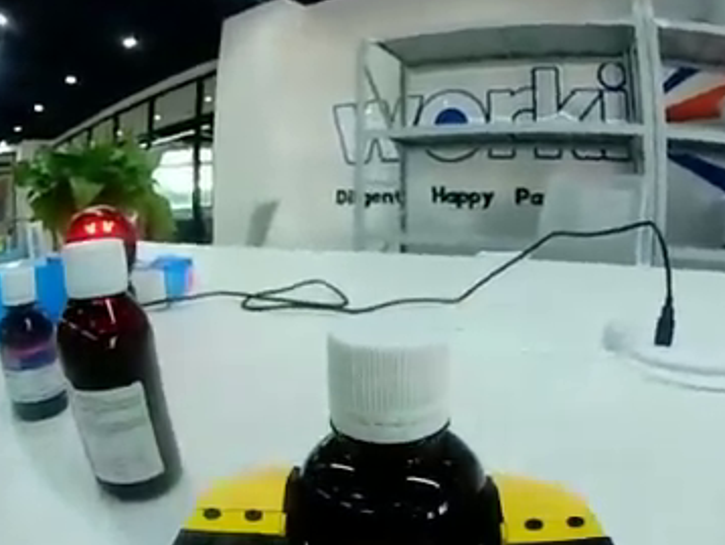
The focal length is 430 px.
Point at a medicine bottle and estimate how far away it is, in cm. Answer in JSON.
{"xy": [391, 525], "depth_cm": 7.8}
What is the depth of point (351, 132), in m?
2.79
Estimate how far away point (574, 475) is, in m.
0.18
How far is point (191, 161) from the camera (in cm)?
402.0
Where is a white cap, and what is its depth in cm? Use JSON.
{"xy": [389, 379], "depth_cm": 8.2}
